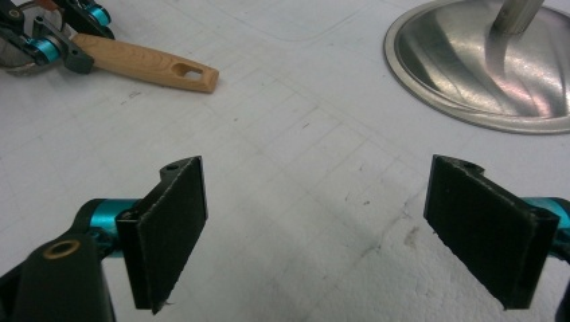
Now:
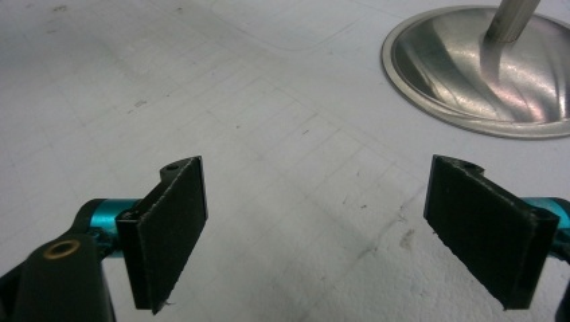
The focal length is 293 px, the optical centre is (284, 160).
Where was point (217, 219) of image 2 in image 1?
[214, 216]
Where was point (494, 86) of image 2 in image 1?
[499, 79]
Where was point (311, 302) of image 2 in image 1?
[312, 302]
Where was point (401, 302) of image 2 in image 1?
[405, 302]
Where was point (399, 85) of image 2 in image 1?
[403, 77]
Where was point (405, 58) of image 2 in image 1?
[408, 50]
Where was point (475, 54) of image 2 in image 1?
[480, 46]
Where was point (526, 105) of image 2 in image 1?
[532, 99]
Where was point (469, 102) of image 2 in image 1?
[475, 96]
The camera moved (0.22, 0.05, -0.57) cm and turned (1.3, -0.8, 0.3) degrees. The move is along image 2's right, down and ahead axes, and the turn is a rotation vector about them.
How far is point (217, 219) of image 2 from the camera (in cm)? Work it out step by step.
Same point in image 1: (214, 216)
Lens distortion: small
Corrected for the turn = (214, 216) rotated by (-1.3, 0.8, -0.3) degrees = (218, 223)
Parallax in y = 223 - 219 = 4 px, too small to triangulate
Depth ≈ 15.1 cm
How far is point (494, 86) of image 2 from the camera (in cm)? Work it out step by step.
Same point in image 1: (499, 79)
Lens distortion: small
Corrected for the turn = (499, 79) rotated by (-1.3, 0.8, -0.3) degrees = (504, 84)
Parallax in x = 504 - 494 = 10 px
Pixels from centre = 504 - 284 = 220 px
Depth = (focal length * move right - pixels from centre * move ahead) / parallax = (293 * 0.22 - 220 * (-0.57)) / 10 = (64.46 - (-125.4)) / 10 = 189.86 / 10 = 19.0 cm
